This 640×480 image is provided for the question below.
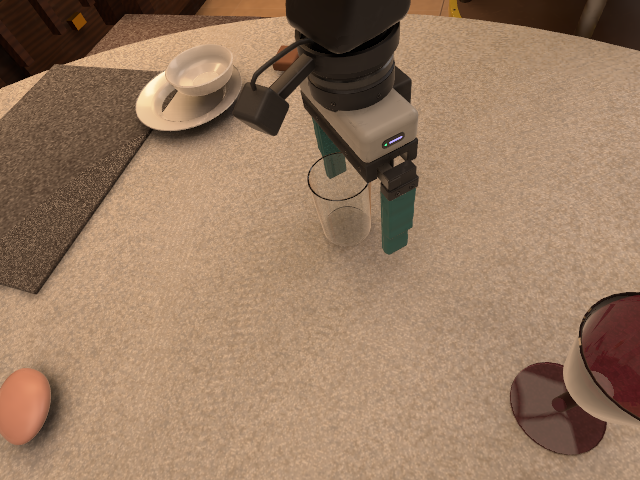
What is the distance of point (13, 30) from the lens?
1413 millimetres

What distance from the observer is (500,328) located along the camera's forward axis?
392mm

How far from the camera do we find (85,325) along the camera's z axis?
0.46 m

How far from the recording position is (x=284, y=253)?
476 millimetres

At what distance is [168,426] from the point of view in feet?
1.27

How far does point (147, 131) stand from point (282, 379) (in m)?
0.46

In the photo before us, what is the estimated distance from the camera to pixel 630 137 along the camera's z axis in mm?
492

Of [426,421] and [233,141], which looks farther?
[233,141]

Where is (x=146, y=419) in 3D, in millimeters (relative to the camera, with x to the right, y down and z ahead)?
(-175, 181, 395)

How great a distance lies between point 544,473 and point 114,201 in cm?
59.3

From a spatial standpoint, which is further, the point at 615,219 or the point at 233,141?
the point at 233,141

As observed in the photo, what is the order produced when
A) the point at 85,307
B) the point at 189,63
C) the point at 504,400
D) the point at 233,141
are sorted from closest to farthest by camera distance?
1. the point at 504,400
2. the point at 85,307
3. the point at 233,141
4. the point at 189,63

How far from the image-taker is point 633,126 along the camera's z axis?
50.1 cm

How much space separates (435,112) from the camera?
56.6cm

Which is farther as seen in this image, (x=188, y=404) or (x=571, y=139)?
(x=571, y=139)

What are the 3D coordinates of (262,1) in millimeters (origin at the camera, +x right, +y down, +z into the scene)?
(-347, -1438, 2368)

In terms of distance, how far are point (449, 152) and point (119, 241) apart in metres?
0.46

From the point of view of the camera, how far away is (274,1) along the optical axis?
234.7cm

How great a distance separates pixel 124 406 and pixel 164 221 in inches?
9.21

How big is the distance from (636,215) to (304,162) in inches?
15.69

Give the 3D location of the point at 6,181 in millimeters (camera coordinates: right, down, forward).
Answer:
(-491, -92, 615)

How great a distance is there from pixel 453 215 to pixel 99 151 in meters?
0.54

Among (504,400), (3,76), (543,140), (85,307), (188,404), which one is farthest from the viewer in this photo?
(3,76)
